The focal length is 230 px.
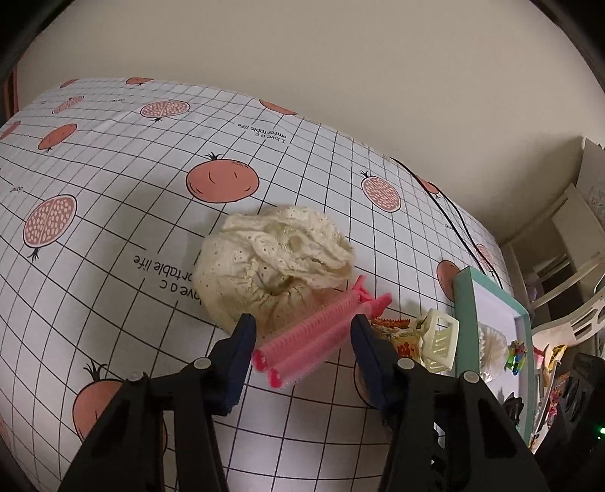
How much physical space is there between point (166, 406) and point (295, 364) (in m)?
0.059

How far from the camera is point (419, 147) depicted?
358 millimetres

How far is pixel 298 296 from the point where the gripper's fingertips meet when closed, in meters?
0.016

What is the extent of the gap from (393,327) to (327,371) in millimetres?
56

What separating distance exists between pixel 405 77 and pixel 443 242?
27.6 centimetres

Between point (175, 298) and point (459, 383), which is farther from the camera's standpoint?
point (175, 298)

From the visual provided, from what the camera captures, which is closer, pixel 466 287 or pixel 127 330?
pixel 127 330

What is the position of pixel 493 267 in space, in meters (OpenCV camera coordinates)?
(0.372, 0.013, 0.338)

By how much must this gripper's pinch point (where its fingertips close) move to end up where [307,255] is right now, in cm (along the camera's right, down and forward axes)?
(0.4, -3.8, 0.8)

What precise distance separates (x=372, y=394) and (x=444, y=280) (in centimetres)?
22.7

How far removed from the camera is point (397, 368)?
7.3 centimetres

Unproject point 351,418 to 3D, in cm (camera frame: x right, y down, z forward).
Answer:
(3.5, 11.0, 13.3)

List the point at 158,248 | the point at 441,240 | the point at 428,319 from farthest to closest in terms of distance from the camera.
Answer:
the point at 441,240 → the point at 428,319 → the point at 158,248

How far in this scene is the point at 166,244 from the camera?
14.9 centimetres

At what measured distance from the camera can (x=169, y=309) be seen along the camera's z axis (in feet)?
0.425

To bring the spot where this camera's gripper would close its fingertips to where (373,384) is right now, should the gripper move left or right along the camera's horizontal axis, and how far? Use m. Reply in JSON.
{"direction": "right", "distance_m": 0.028}

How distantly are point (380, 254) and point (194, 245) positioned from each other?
6.71 inches

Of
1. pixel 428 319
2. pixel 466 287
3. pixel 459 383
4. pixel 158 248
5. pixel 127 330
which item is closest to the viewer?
pixel 459 383

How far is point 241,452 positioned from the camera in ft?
0.327

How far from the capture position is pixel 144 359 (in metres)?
0.107

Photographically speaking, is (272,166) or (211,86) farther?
(211,86)

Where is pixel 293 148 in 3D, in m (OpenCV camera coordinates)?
(-0.009, -0.138, 0.264)

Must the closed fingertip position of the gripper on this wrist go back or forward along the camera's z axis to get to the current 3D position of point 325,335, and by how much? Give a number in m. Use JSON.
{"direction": "back", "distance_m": 0.021}

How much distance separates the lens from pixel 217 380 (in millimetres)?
70

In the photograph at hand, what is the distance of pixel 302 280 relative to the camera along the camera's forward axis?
13.9 cm

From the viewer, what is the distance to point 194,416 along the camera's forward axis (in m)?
0.051

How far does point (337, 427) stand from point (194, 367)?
0.112 meters
